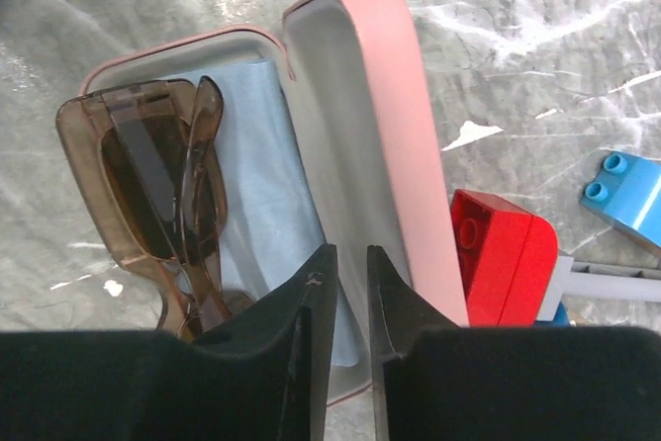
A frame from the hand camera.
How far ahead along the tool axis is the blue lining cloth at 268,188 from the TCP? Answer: 0.029m
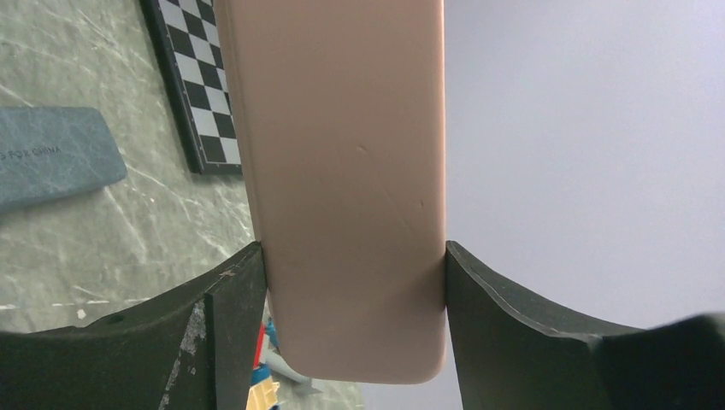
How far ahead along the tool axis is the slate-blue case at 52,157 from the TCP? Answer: 0.118m
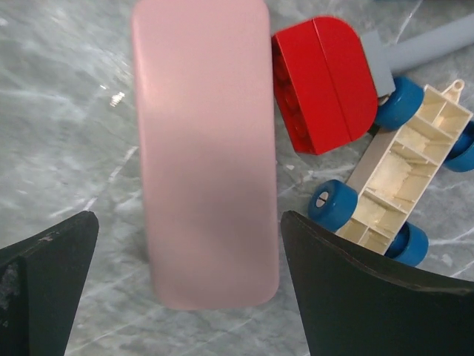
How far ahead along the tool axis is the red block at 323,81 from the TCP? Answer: 0.055m
